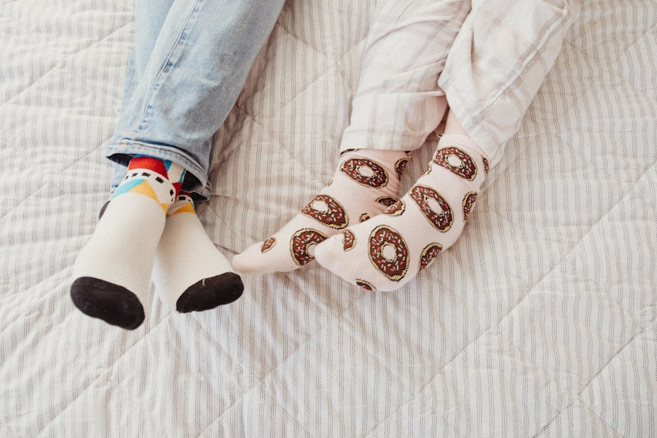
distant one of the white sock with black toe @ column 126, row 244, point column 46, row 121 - Point column 46, row 121.
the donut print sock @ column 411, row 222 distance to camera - 0.88 meters.
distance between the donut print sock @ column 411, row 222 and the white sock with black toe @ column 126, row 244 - 0.34 meters.
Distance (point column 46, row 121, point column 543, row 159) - 0.68 meters.
